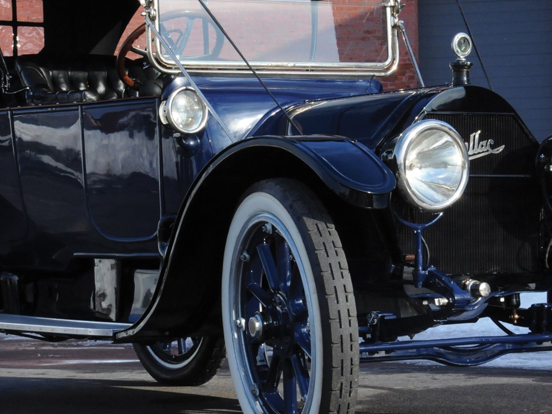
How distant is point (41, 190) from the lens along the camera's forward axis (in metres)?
5.55

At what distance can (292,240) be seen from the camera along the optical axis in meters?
4.07

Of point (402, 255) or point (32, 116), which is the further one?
point (32, 116)

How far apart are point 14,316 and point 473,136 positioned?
86.3 inches

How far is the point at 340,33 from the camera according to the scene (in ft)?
19.1

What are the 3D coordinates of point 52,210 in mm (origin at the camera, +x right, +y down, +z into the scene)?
(-957, 14, 5530)

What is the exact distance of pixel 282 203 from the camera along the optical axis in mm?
4104

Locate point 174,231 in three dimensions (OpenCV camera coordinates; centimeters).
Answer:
(-36, 9, 456)

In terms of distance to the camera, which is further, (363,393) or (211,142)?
(363,393)

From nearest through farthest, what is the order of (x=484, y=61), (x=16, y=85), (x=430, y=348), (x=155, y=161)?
(x=430, y=348)
(x=155, y=161)
(x=16, y=85)
(x=484, y=61)

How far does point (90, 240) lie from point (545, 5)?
9.82 m

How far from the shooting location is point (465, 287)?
4421mm

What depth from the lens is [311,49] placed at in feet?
18.5

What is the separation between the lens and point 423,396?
5.95 metres

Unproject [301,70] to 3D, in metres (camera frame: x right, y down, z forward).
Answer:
(0.11, -0.58, 5.53)

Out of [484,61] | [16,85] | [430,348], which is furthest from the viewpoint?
[484,61]

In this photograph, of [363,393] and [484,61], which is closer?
[363,393]

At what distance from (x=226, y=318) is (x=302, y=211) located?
55cm

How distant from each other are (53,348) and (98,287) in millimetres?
3398

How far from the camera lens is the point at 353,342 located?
3.92 meters

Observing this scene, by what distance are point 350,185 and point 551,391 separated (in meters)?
2.54

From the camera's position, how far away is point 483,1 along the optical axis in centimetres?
1435

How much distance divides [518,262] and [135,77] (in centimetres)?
241
